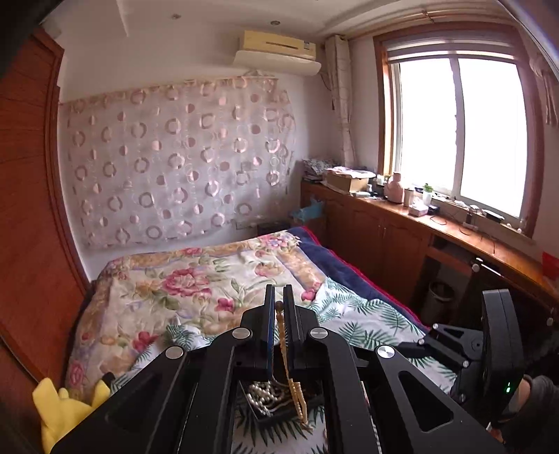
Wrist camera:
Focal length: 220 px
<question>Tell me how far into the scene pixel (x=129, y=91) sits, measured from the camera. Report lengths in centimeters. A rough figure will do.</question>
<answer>120cm.</answer>
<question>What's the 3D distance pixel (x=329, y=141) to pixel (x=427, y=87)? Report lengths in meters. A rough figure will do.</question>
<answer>1.28m.</answer>
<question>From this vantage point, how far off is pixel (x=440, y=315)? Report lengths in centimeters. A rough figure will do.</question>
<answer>120cm.</answer>
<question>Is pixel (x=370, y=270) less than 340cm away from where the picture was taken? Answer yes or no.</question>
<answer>Yes.</answer>
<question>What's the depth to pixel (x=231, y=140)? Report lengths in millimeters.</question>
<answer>1818mm.</answer>
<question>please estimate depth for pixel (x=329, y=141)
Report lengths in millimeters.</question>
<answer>2219mm.</answer>
